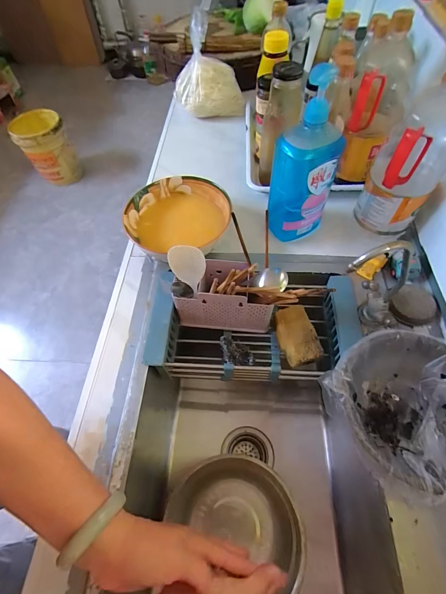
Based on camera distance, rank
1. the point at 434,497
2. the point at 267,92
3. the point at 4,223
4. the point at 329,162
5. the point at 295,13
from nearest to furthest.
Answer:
the point at 434,497 → the point at 329,162 → the point at 267,92 → the point at 295,13 → the point at 4,223

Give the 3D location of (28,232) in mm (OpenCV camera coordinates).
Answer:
(-1112, -368, 1652)

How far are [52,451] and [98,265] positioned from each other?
140.3 cm

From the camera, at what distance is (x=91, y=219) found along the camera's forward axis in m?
1.716

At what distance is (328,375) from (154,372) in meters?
0.509

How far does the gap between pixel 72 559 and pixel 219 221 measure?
54.7 centimetres

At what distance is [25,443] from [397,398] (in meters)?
0.477

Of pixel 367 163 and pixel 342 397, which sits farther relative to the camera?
pixel 367 163

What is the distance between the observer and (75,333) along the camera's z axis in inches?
53.07

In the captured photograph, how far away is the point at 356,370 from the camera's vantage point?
1.383ft

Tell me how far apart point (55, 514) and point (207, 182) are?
1.937 ft

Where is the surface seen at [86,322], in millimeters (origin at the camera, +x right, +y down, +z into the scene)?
(-631, 118, 1335)

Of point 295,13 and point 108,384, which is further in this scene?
point 295,13

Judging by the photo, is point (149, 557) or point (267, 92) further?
point (267, 92)

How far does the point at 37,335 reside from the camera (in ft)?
4.709

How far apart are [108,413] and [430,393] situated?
48.7cm

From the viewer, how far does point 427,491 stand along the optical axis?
34.0cm

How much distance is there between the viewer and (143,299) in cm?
55.4

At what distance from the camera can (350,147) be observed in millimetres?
604

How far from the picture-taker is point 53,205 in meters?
1.872

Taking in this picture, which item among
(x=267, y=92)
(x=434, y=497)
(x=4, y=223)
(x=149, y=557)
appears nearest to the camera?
(x=149, y=557)

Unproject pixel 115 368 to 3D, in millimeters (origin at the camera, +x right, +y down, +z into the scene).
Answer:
(-183, 122, 494)

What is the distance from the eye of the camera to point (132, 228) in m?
0.586
